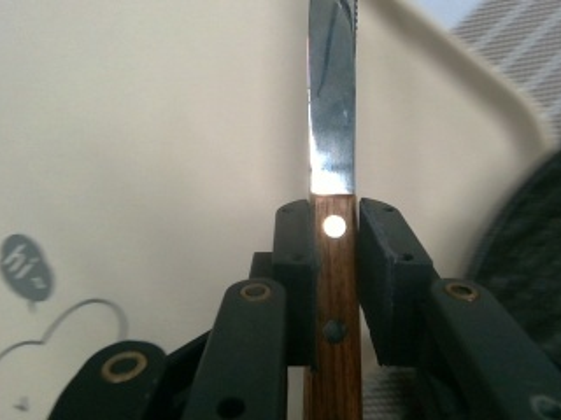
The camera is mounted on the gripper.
**Where along the depth axis is pixel (205, 177), counting from the camera? Answer in a sentence.**
From the lens, pixel (205, 177) is about 6.1 in away.

**Which of the two, the brown wooden handle located at (332, 282) or pixel (547, 273), is further from the camera? Answer in a sentence.**
Depth comparison of the brown wooden handle located at (332, 282) and pixel (547, 273): the farther is pixel (547, 273).

**camera to pixel (537, 55) distance pls
Answer in a sentence.**
The camera is separated from pixel (537, 55) by 5.7 in.

**From the camera, how far is pixel (504, 252)? Answer in a sentence.**
The depth of pixel (504, 252) is 4.4 in.

**What's the distance from my viewpoint to pixel (298, 139)? Answer in a sentence.**
Seen from the camera, pixel (298, 139) lies at a depth of 6.0 in.

**What is the distance between the camera and pixel (367, 37)? Answer in a sentence.**
Looking through the camera, pixel (367, 37) is about 6.1 in away.

